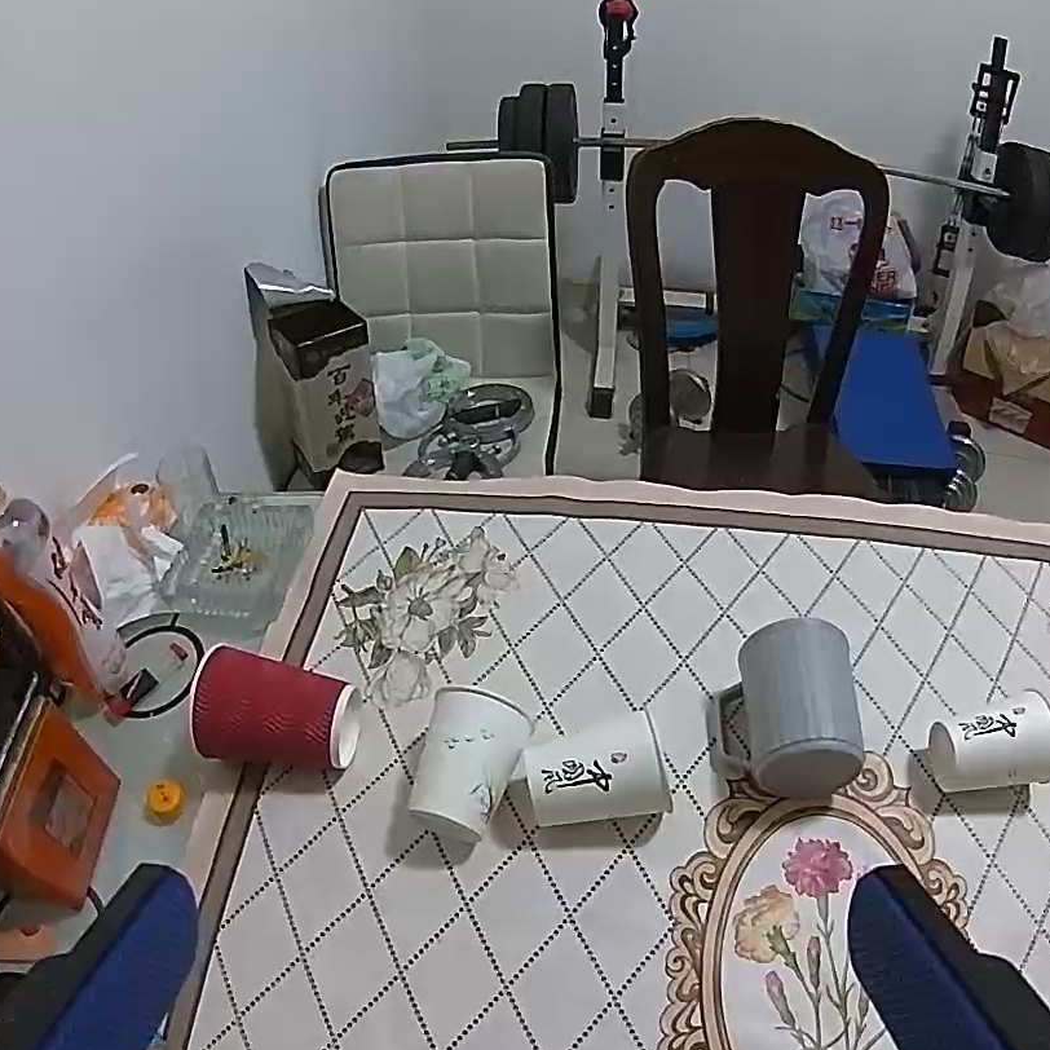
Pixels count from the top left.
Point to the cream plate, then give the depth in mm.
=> I can't answer that: there isn't a cream plate in the photo.
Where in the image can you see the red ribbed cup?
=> (x=273, y=710)
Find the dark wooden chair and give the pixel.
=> (x=750, y=316)
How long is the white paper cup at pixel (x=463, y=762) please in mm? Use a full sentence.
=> The true length of the white paper cup at pixel (x=463, y=762), not its pixel size, is 98 millimetres.
